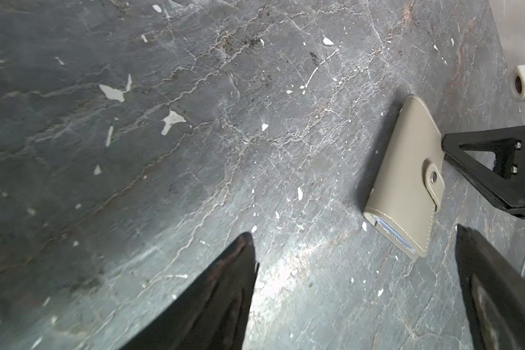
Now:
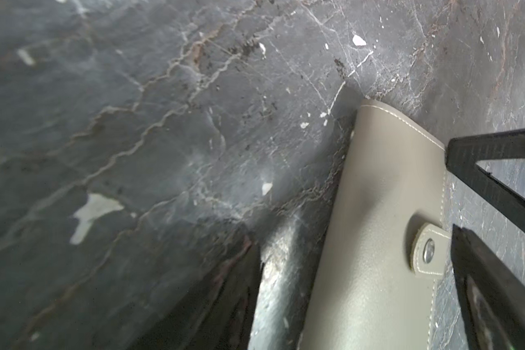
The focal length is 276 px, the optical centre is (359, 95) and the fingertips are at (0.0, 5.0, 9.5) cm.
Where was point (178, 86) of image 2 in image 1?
[214, 59]
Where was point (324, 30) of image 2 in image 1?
[302, 33]
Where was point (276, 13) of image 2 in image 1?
[270, 21]
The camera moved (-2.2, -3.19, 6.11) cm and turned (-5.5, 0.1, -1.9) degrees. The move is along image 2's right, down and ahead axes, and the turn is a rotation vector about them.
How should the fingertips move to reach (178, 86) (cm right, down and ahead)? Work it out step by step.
In image 1: (214, 59)
Lens distortion: small
With the camera's turn undone = (214, 59) rotated by (5.5, -0.1, 1.9) degrees = (212, 27)
Parallax in y = 27 - 86 = -59 px
Pixels from centre = 27 - 95 = -68 px
Depth = (focal length * move down - pixels from centre * move ahead) / parallax = (276 * (-3.19) - (-68) * 6.11) / (-59) = (-880.44 - (-415.48)) / (-59) = -464.96 / (-59) = 7.9 cm
Right of the camera = (x - centre x) * depth / focal length = (178 - 359) * 7.9 / 276 = -5.2 cm
Down from the camera = (y - centre y) * depth / focal length = (86 - 95) * 7.9 / 276 = -0.3 cm
From the fingertips = (right, down, depth) - fingertips = (-5.2, -0.3, 7.9) - (0.0, 5.0, 9.5) = (-5.2, -5.3, -1.6) cm
Between the fingers? no
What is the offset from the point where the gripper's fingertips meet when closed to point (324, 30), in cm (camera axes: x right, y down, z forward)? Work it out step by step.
In image 1: (302, 33)
Lens distortion: small
With the camera's turn undone = (302, 33) rotated by (5.5, -0.1, 1.9) degrees = (303, 3)
Parallax in y = 3 - 30 = -27 px
Pixels from centre = 3 - 95 = -92 px
Depth = (focal length * move down - pixels from centre * move ahead) / parallax = (276 * (-3.19) - (-92) * 6.11) / (-27) = (-880.44 - (-562.12)) / (-27) = -318.32 / (-27) = 11.8 cm
Right of the camera ~ -1.5 cm
Down from the camera ~ -2.6 cm
From the fingertips = (right, down, depth) - fingertips = (-1.5, -2.6, 11.8) - (0.0, 5.0, 9.5) = (-1.5, -7.6, 2.3) cm
Between the fingers? no
